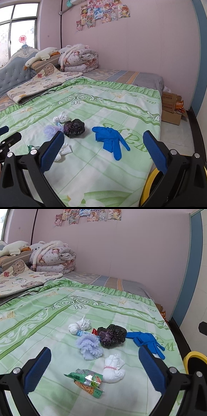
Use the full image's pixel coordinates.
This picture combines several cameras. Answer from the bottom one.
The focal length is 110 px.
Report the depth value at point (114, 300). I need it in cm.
72.0 centimeters.
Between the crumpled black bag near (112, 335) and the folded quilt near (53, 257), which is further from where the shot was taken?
The folded quilt.
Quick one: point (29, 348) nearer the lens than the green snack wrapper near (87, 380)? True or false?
False.
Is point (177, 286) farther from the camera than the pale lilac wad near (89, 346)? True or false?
True.
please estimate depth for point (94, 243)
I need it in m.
1.506 meters.
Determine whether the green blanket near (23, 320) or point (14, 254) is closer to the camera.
The green blanket near (23, 320).
